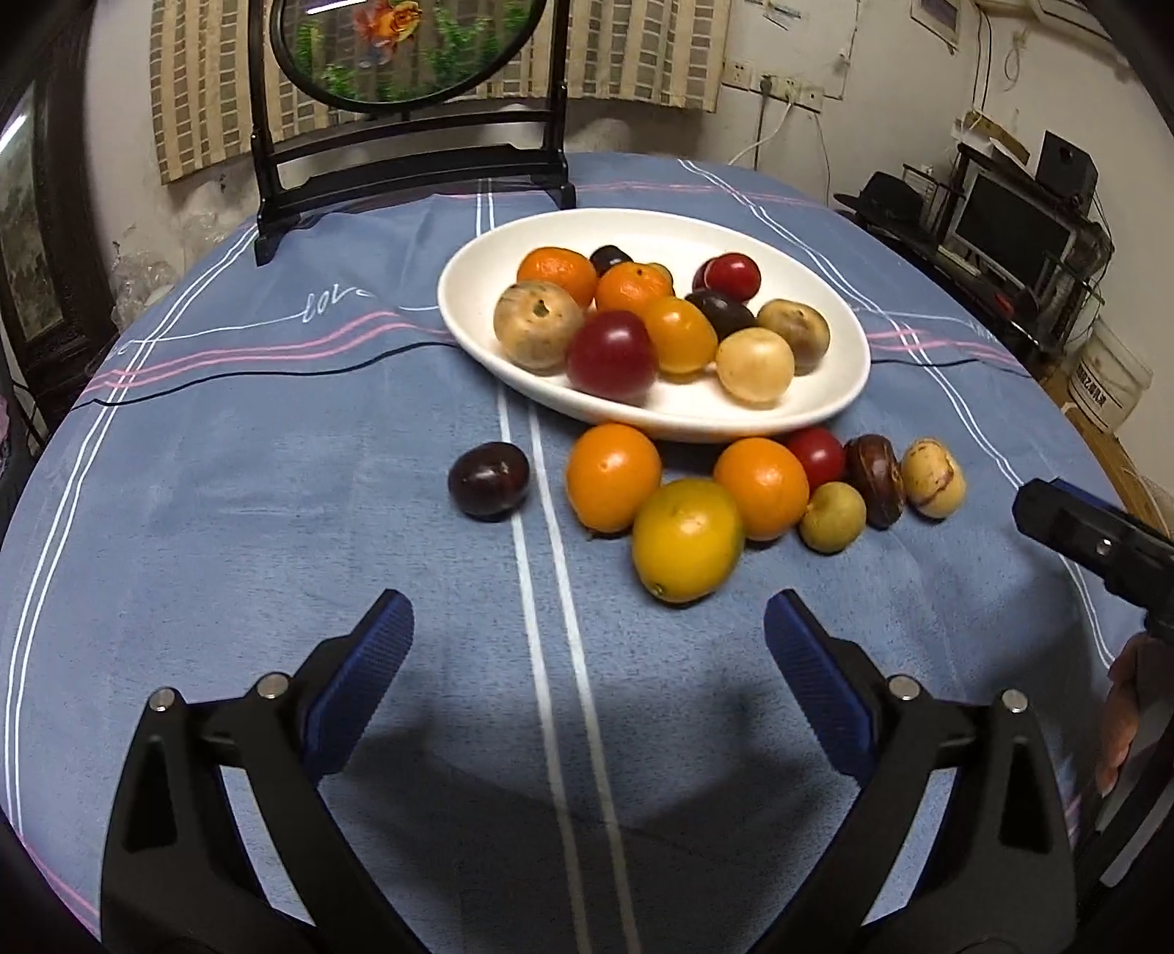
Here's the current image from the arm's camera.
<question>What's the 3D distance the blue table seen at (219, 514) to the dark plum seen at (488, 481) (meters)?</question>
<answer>about 0.133 meters</answer>
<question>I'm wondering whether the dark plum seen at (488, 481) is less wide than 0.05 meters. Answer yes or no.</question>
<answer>yes</answer>
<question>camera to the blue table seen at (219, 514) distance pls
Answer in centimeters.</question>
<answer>about 15.3 centimeters</answer>
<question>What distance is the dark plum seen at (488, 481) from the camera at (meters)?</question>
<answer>about 0.157 meters</answer>
